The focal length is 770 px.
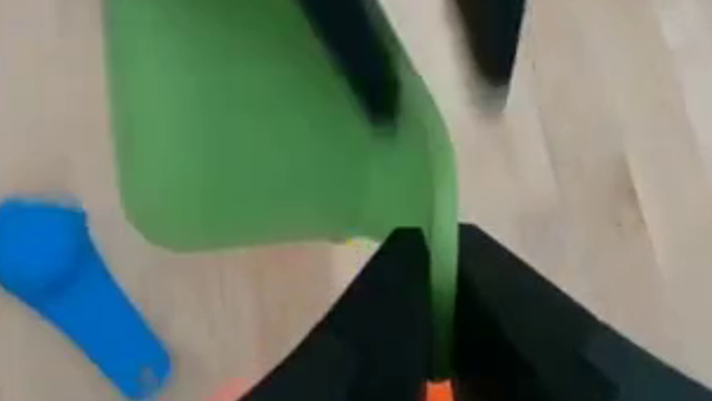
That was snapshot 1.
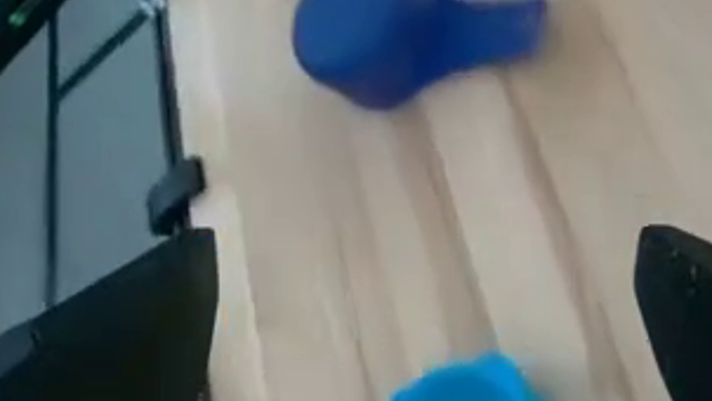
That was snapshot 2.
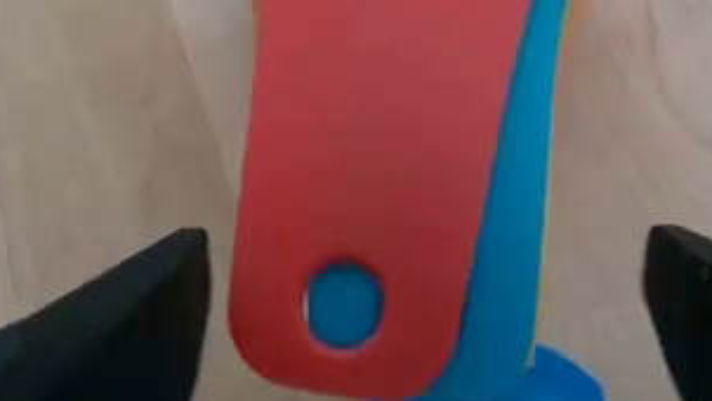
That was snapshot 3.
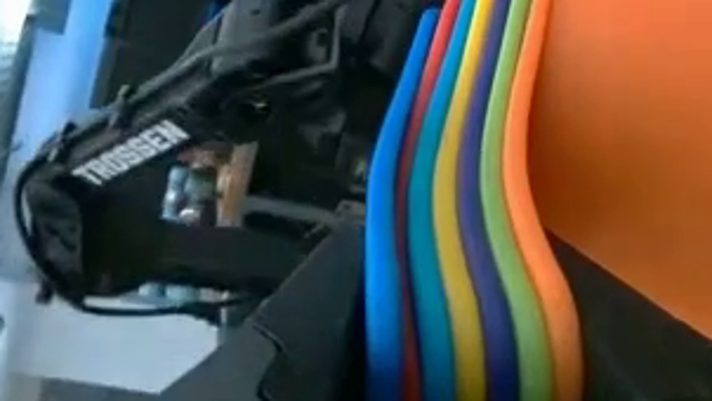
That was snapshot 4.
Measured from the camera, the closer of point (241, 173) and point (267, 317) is point (267, 317).
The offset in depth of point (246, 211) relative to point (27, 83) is -1815 millimeters.
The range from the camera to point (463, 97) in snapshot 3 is 99 millimeters.
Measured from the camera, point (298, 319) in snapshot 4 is 76 millimeters away.
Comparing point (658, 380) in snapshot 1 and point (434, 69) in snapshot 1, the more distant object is point (434, 69) in snapshot 1.
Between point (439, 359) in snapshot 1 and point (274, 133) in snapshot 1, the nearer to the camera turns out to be point (439, 359) in snapshot 1.
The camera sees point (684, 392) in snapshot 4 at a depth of 63 millimeters.
